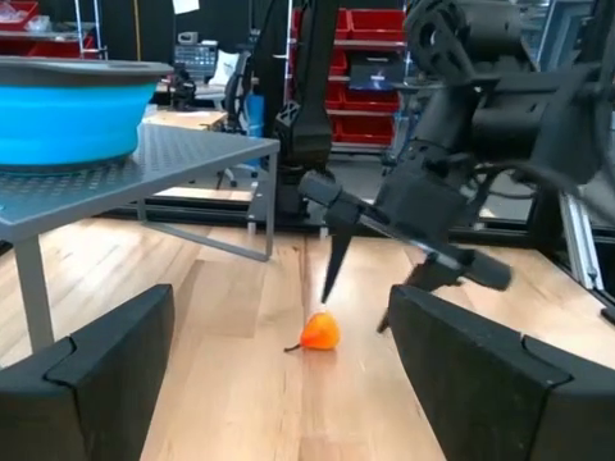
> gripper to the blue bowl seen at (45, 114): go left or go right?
Left, judging by the image.
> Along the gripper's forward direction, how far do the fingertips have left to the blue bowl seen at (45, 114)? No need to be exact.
Roughly 19 centimeters.
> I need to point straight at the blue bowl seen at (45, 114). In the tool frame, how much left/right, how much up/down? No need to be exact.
It's 15 centimeters to the left and 4 centimeters up in the gripper's frame.
